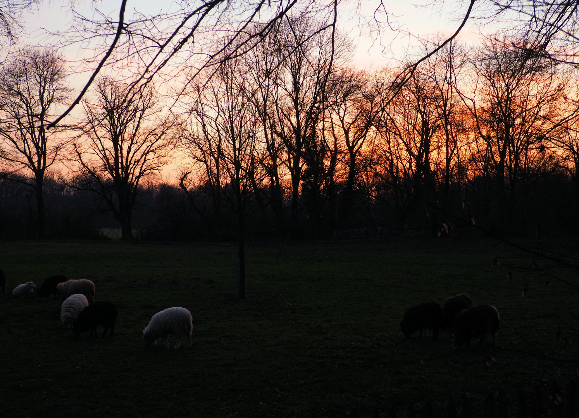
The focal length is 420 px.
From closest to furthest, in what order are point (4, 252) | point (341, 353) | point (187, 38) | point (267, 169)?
1. point (187, 38)
2. point (267, 169)
3. point (341, 353)
4. point (4, 252)

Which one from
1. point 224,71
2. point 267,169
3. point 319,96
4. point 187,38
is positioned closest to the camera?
point 187,38

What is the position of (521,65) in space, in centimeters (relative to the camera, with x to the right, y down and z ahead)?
(206, -127, 377)

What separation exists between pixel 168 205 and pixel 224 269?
2376 cm

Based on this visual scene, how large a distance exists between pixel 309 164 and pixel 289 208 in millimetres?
2904

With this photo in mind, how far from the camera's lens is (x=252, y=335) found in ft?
29.9

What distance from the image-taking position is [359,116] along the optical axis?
308cm

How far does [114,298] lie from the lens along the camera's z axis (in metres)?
13.0

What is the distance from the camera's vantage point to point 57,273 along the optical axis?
1869cm

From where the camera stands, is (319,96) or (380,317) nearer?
(319,96)

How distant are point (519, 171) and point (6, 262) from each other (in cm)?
2524

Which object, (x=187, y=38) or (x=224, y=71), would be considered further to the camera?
(x=224, y=71)

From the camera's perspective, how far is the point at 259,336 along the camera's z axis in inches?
357

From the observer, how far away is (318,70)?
3.49 metres

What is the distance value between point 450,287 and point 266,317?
7.00m

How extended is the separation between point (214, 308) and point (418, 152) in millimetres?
8806

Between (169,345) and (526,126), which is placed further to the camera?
(169,345)

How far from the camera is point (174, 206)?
41531 millimetres

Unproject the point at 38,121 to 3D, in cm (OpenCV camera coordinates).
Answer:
(-145, -50, 243)

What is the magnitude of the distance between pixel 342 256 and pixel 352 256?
0.61 metres

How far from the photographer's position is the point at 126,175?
3684cm

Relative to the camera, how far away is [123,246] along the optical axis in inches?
1350

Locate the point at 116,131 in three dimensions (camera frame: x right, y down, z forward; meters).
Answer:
(-1.36, -0.61, 3.34)
